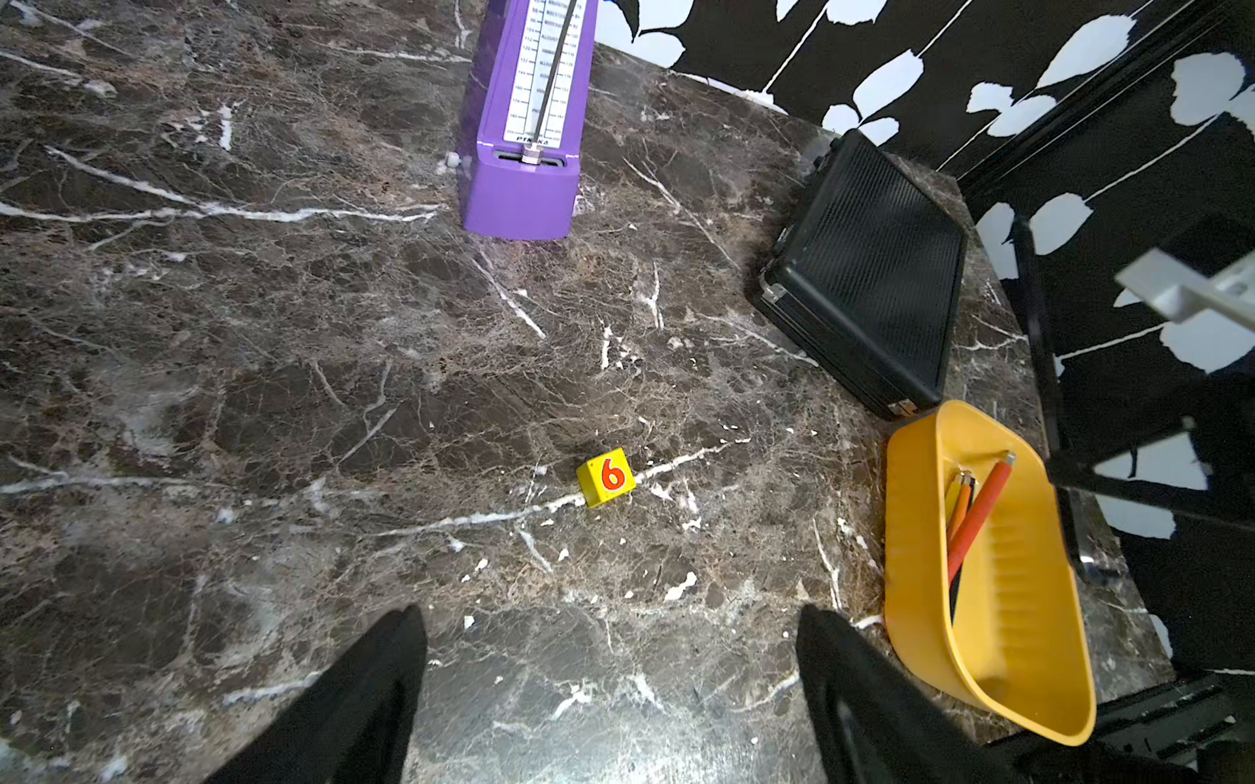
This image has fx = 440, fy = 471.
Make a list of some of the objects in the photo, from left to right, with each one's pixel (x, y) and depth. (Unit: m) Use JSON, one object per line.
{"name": "purple metronome", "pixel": [523, 115], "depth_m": 0.302}
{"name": "yellow number cube", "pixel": [606, 477], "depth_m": 0.296}
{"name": "black briefcase", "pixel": [865, 274], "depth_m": 0.438}
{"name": "yellow plastic bin", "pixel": [1015, 648], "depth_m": 0.404}

